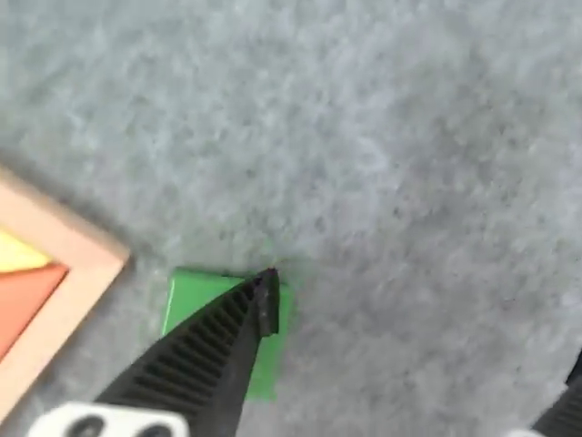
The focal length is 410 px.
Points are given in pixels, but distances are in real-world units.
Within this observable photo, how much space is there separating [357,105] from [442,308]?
77 mm

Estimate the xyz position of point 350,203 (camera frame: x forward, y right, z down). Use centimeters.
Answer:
(12.7, 2.0, -0.3)

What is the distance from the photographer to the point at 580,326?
161 mm

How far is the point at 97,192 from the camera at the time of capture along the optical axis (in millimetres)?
110

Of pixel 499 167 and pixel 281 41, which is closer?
pixel 281 41

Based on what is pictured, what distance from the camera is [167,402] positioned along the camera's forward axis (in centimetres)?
7.9

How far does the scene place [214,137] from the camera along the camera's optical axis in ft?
0.37

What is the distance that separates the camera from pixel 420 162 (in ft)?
0.42

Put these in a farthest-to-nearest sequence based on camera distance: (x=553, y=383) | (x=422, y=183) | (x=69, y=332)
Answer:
(x=553, y=383) > (x=422, y=183) > (x=69, y=332)

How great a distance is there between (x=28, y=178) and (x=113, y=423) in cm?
6.7

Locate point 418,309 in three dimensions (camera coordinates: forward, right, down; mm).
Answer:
(142, 45, 32)

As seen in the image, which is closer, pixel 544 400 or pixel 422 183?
pixel 422 183

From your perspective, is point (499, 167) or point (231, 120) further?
point (499, 167)

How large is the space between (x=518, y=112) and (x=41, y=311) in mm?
149

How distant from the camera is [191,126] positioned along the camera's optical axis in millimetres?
111

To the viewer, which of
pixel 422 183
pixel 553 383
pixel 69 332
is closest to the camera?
pixel 69 332

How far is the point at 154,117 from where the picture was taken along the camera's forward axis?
0.356 feet

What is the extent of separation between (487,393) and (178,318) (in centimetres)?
12.2

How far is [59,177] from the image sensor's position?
10.7 cm

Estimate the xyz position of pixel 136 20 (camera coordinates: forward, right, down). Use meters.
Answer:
(0.103, -0.037, -0.048)

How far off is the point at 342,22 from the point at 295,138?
0.03 m

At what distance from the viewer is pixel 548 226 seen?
146mm

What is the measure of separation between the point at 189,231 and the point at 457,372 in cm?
11.1
